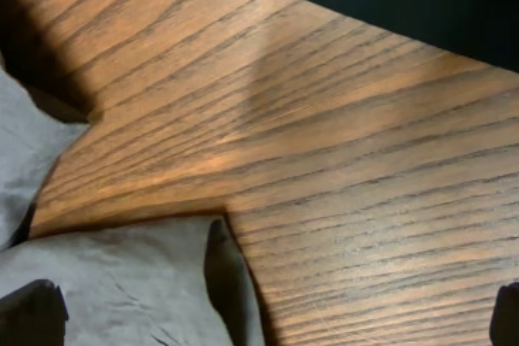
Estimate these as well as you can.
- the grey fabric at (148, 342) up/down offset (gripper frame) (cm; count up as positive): -10
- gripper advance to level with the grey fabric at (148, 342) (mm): 80
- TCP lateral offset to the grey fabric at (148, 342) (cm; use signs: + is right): -6
